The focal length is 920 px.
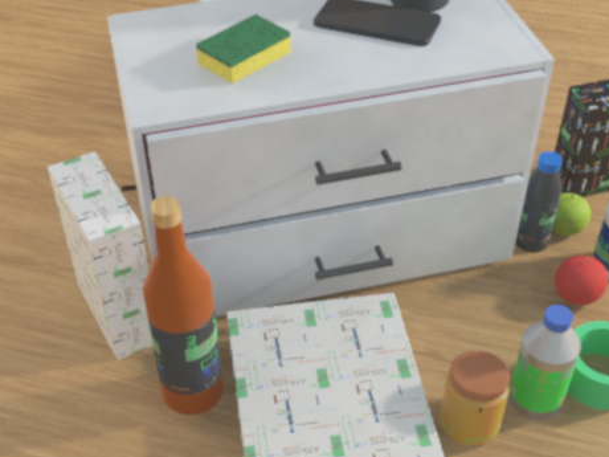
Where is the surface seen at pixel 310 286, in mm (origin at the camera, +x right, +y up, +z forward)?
(8, -77, 1220)

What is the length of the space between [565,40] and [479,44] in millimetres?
676

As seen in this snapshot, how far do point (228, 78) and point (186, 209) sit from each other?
158mm

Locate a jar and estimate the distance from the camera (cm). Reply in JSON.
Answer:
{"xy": [474, 398], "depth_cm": 101.1}

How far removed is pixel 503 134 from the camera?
3.713 feet

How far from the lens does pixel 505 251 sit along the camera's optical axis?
4.177 ft

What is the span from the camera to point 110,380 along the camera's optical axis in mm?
1145

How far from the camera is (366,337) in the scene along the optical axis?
1.123 metres

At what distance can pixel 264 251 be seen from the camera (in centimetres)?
115.5

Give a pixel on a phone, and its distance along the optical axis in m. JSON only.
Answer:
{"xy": [377, 20], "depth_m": 1.145}

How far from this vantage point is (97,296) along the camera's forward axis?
112.7 centimetres

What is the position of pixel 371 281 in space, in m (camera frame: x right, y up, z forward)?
(0.090, -0.072, 1.244)

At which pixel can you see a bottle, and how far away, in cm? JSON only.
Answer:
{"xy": [182, 317], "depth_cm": 98.8}

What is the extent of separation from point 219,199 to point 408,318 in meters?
0.315

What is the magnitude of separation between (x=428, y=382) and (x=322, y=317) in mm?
154

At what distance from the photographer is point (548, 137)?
1.511 m

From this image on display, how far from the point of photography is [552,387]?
1.056 meters
